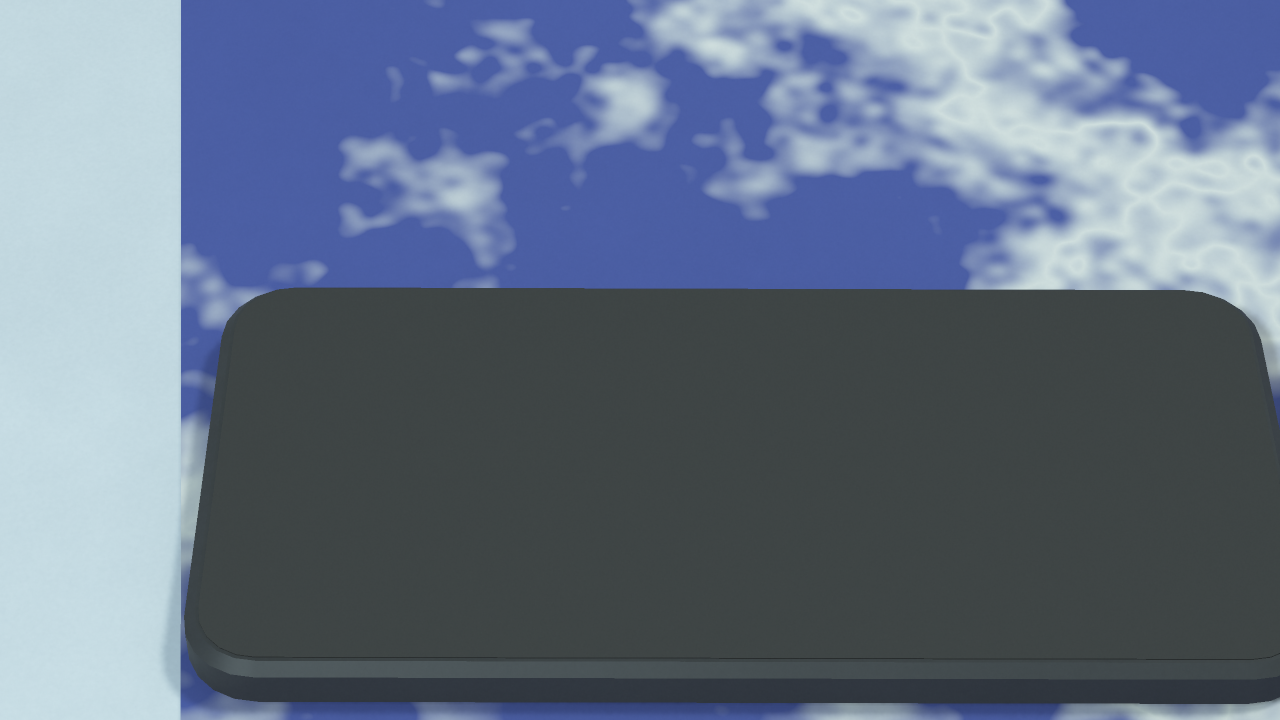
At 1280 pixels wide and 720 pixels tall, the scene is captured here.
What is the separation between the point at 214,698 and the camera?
0.39 metres

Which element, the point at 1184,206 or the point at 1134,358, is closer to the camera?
the point at 1134,358

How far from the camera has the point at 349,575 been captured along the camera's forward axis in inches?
15.44

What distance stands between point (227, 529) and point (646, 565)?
56mm

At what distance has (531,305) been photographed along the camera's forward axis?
42.8cm

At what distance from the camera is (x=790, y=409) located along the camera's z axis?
414 mm

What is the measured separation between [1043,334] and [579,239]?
7.2 cm

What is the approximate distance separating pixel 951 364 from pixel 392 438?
0.08 metres

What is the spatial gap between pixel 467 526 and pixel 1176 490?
0.312ft

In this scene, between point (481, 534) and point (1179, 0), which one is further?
point (1179, 0)

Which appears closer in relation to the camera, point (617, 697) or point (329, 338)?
point (617, 697)

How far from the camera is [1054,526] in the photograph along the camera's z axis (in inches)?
15.71

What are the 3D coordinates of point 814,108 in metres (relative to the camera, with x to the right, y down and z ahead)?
(0.027, -0.039, 0.470)

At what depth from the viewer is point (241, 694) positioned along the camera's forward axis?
1.265 feet

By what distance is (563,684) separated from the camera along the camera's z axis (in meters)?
0.38

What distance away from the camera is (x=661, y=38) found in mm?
482

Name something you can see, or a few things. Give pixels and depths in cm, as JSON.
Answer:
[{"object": "phone", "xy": [739, 498], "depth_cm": 40.2}]

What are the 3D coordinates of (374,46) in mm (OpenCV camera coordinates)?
(-42, -50, 480)
